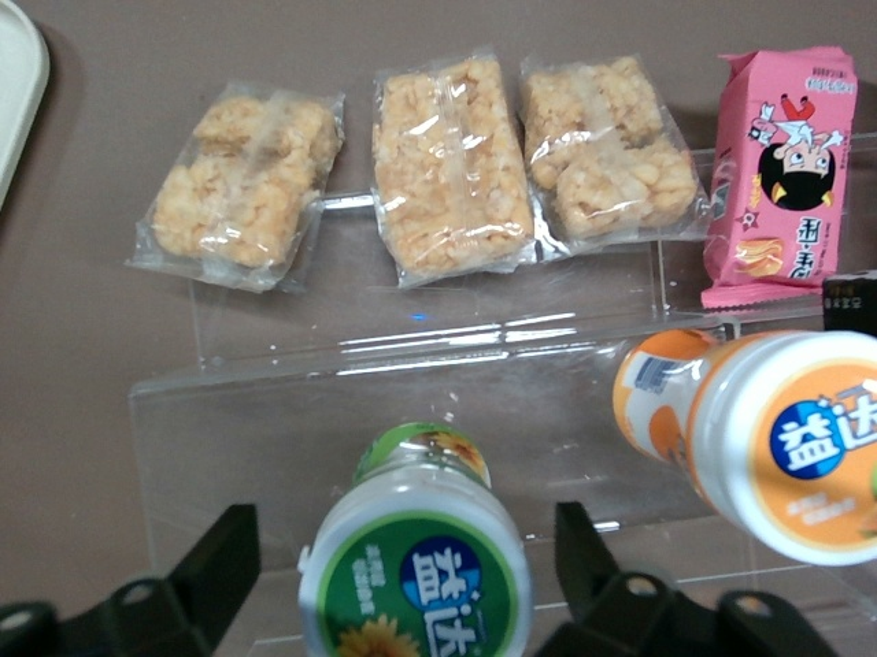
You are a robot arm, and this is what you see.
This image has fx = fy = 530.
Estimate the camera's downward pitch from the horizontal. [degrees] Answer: 89°.
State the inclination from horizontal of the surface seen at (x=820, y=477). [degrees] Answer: 3°.
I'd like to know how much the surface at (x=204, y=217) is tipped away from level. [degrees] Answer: 21°.
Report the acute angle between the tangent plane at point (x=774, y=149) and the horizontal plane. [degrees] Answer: 1°.
